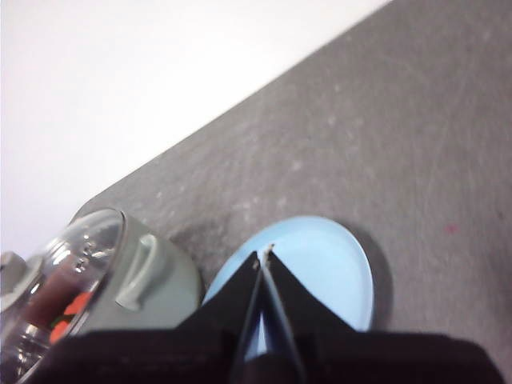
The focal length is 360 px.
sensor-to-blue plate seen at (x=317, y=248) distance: 14.9 inches
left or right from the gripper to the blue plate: right
